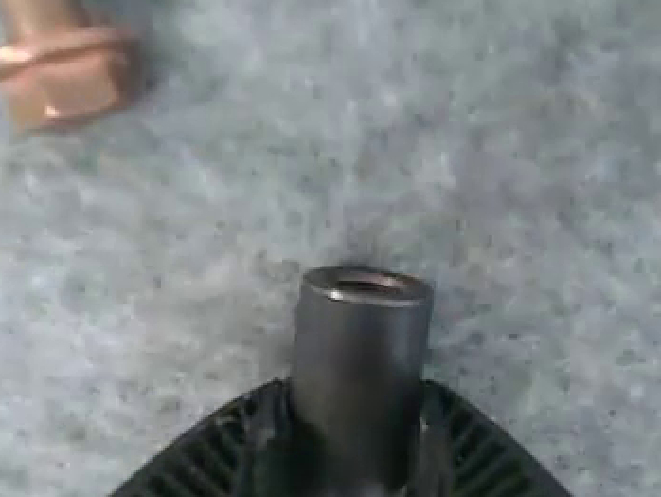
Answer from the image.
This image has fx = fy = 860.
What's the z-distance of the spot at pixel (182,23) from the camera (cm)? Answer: The spot at pixel (182,23) sits about 11.2 centimeters away.
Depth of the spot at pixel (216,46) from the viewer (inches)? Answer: Maybe 4.4 inches.
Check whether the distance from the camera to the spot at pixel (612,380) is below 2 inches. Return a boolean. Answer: False
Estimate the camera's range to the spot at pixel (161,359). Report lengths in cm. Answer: Roughly 12.3 centimeters from the viewpoint.
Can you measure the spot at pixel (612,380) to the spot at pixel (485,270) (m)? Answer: That's roughly 0.025 meters.
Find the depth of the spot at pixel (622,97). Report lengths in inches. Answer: I'd estimate 4.5 inches.
